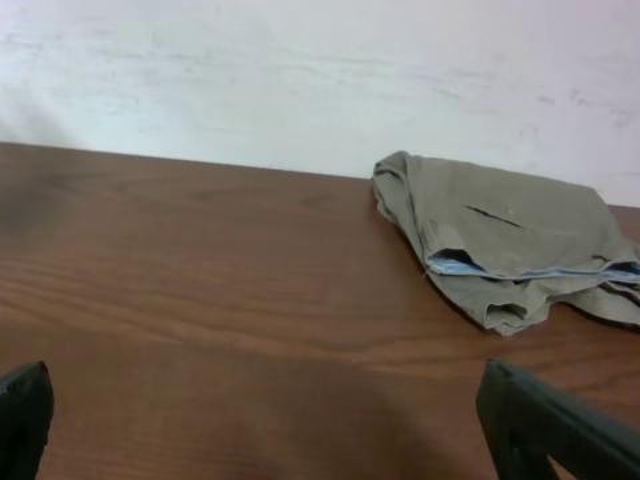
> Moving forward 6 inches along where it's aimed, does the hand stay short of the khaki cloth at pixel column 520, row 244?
Yes
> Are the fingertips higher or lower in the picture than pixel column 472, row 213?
Lower.
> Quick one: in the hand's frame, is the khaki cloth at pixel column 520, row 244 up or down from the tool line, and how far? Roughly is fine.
11 centimetres down.
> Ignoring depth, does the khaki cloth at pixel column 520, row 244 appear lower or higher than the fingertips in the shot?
Higher.
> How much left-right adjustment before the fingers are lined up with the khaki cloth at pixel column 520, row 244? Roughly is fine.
26 centimetres to the right.
